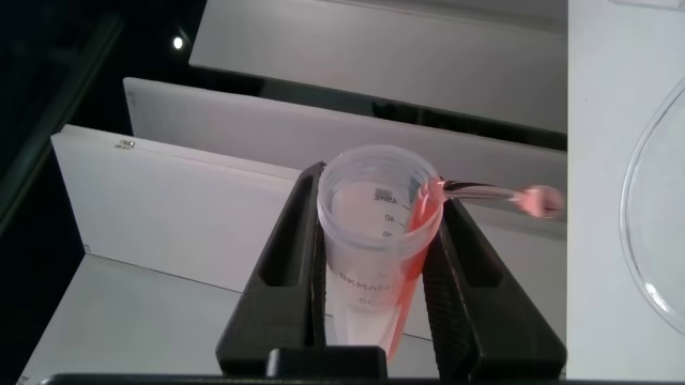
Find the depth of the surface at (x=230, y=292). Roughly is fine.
Looks like 108 centimetres.
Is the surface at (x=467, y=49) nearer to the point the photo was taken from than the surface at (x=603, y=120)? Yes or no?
no
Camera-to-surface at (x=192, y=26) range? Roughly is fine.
The camera is 203 centimetres from the surface at (x=192, y=26).
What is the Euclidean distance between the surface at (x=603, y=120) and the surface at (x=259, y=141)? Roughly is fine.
Looks like 96 centimetres.
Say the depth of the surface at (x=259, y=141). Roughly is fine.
Estimated at 113 centimetres.
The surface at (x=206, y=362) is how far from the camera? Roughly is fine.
The surface at (x=206, y=362) sits about 100 centimetres away.
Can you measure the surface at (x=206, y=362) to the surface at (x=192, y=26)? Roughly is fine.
I get 185 centimetres.
